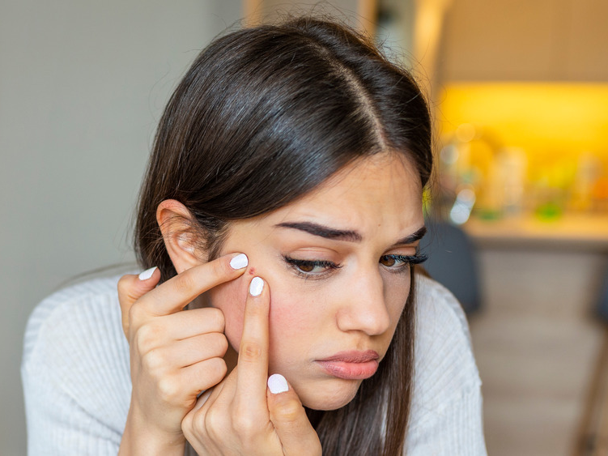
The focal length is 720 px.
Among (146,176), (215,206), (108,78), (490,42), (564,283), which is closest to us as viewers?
(215,206)

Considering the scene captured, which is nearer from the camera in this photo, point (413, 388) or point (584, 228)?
point (413, 388)

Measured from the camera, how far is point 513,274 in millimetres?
2674

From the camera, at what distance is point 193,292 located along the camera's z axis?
920 mm

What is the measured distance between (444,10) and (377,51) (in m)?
2.82

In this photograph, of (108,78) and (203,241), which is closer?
(203,241)

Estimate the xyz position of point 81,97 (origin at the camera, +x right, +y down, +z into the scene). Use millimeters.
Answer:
(-689, -403, 2210)

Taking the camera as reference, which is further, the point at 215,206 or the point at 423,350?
the point at 423,350

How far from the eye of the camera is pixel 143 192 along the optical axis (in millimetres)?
1085

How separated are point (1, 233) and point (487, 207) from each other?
85.3 inches

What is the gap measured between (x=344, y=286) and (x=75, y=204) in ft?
5.27

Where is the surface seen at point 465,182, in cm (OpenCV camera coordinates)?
(75, -21, 337)

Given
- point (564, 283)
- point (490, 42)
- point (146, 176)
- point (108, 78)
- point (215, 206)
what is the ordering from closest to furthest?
1. point (215, 206)
2. point (146, 176)
3. point (108, 78)
4. point (564, 283)
5. point (490, 42)

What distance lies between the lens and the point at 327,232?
2.71 feet

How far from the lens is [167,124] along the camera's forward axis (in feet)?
3.32

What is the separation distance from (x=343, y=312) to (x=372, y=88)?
28 cm

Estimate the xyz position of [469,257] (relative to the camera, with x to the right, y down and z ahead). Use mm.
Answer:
(542, 98, 2375)

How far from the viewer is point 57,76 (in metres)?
2.20

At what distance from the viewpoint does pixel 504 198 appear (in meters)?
3.44

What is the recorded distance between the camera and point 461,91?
13.0ft

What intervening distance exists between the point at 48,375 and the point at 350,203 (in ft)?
2.00

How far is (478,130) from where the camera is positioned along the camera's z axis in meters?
3.81

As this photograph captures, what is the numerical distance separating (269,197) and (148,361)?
286 mm
